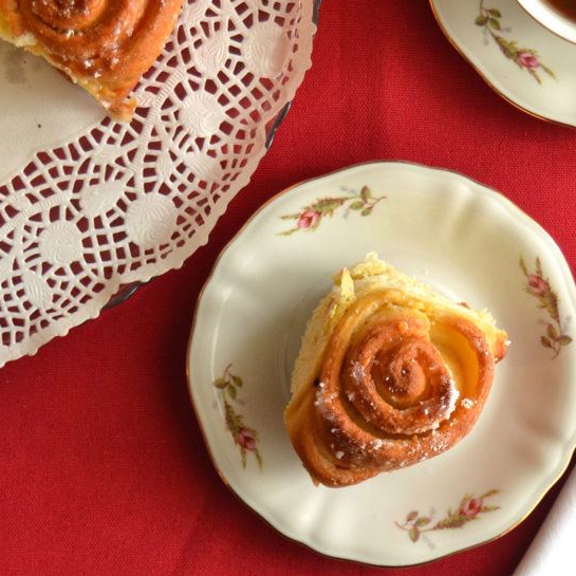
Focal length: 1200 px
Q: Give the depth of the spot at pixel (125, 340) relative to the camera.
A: 49.1 cm
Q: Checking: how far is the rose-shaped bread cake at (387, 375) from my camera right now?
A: 44.1 cm
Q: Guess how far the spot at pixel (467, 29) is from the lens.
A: 47.7 cm
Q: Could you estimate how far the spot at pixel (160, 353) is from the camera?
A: 49.2 cm
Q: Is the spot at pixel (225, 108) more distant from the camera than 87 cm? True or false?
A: false
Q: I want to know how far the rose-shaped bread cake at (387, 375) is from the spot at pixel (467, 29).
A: 14.4 cm
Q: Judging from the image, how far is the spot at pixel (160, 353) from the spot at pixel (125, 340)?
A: 1.5 cm
